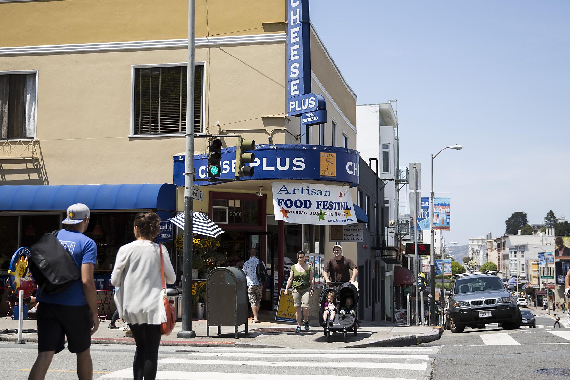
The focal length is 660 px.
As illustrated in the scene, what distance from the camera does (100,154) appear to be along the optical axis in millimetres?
19042

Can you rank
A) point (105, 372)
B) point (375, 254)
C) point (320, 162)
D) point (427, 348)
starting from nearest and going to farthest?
point (105, 372) → point (427, 348) → point (320, 162) → point (375, 254)

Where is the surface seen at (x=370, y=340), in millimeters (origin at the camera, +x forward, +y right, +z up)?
(13238, 1730, -3044)

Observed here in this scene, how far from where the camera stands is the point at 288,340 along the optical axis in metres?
13.3

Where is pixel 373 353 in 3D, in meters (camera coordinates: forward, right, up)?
(11.09, 1.50, -2.77)

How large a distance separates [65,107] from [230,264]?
22.1 ft

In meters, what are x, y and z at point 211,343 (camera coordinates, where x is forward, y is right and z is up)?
(12.88, -1.43, -2.99)

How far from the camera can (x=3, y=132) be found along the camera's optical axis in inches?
781

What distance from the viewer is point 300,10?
58.5 feet

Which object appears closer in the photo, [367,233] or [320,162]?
[320,162]

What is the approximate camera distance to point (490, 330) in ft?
56.4

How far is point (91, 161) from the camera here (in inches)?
751

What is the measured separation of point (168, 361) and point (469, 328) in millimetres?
14899

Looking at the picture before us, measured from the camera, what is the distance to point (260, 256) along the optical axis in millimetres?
19454

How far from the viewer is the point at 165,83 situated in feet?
62.4

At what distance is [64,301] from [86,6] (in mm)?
15705

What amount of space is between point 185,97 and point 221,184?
10.1ft

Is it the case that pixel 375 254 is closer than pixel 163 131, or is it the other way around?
pixel 163 131

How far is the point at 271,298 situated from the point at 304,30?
7953 millimetres

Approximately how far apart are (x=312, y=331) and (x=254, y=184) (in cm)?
465

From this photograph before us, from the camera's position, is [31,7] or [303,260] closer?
[303,260]

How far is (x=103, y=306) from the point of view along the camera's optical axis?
680 inches

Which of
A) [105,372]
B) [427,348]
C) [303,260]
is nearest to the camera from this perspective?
[105,372]
